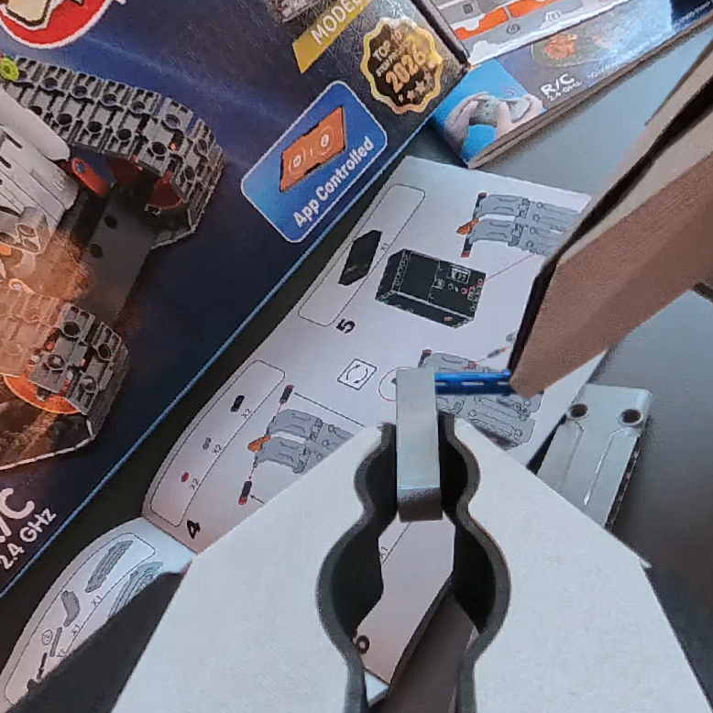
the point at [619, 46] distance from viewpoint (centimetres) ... 31.6
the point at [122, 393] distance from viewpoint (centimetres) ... 25.5
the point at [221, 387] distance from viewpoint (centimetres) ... 29.0
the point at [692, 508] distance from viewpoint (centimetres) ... 19.7
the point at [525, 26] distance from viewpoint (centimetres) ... 34.4
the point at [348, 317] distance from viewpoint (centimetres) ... 29.2
